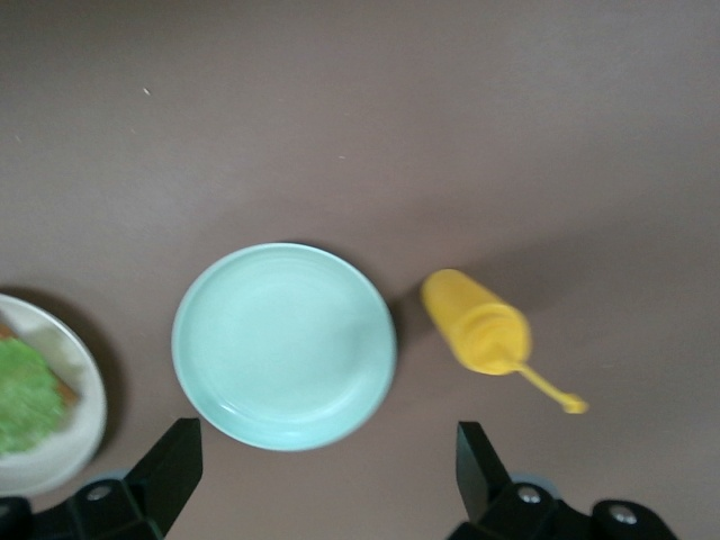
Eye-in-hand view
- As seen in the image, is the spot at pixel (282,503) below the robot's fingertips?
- yes
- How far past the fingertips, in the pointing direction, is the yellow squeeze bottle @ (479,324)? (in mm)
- ~106mm
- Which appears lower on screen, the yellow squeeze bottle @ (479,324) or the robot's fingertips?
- the robot's fingertips
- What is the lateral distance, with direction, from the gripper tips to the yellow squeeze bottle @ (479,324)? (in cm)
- 8.4cm right
